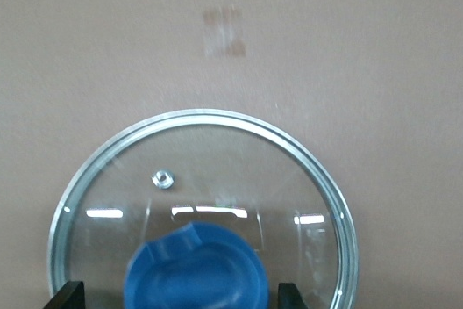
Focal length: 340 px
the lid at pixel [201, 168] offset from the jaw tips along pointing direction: 3.5 centimetres
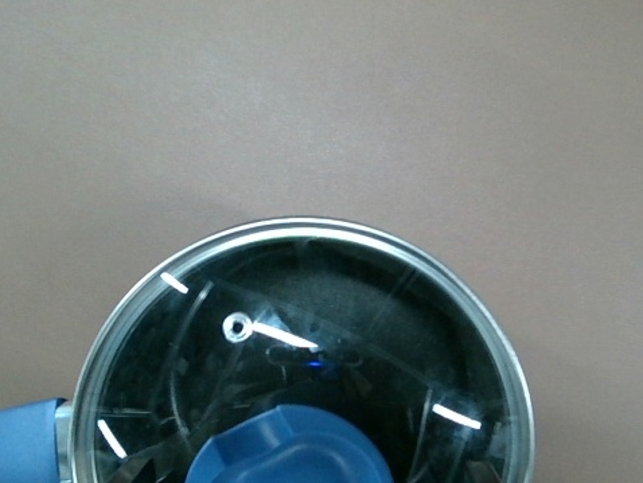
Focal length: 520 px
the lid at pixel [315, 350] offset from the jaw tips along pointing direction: 3.2 centimetres
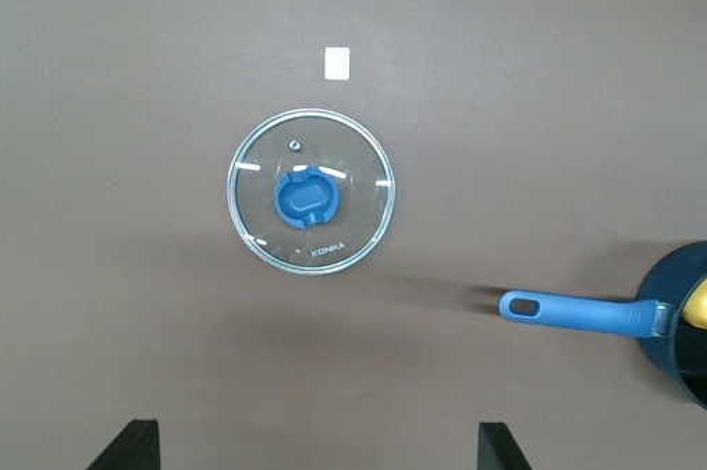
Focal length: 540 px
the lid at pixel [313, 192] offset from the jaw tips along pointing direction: 36.0 centimetres
